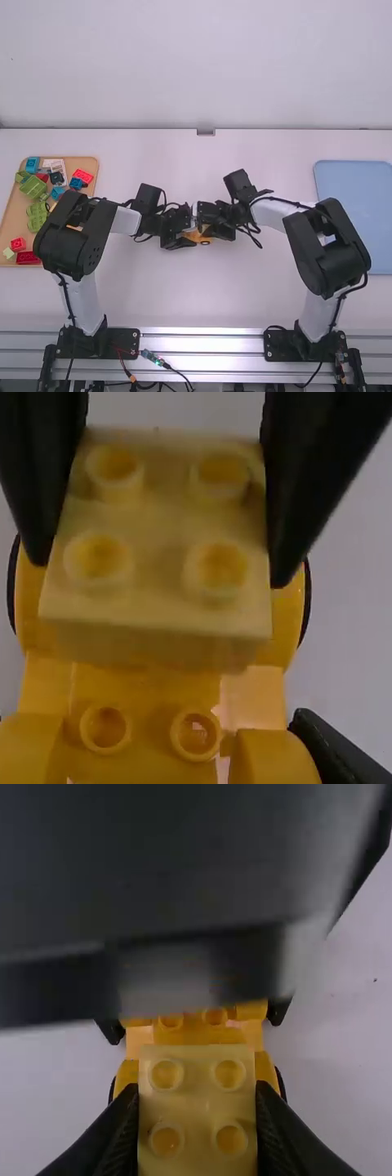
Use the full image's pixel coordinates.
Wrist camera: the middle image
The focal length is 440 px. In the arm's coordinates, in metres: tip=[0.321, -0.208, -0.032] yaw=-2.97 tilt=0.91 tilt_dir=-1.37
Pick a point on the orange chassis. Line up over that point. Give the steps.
Orange chassis: at (150, 750)
Going straight down, the gripper lands at: (141, 735)
Gap right in the picture ≈ 0.002 m
Gap up in the picture ≈ -0.004 m
Picture right, in the arm's axes = (cos(yaw), sin(yaw)) = (cos(-2.97), sin(-2.97)) = (-0.985, -0.171)
Picture up, in the arm's axes = (-sin(yaw), cos(yaw)) = (0.171, -0.985)
Move = gap right × picture right + gap up × picture up = 0.002 × (-0.985, -0.171) + (-0.004) × (0.171, -0.985) = (-0.003, 0.004) m
Target = tip + move = (0.321, -0.208) + (-0.003, 0.004) = (0.318, -0.204) m
Distance to move = √((-0.003)² + 0.004²) = 0.005 m
Already lined up (within 0.02 m)? 0.005 < 0.02, so yes
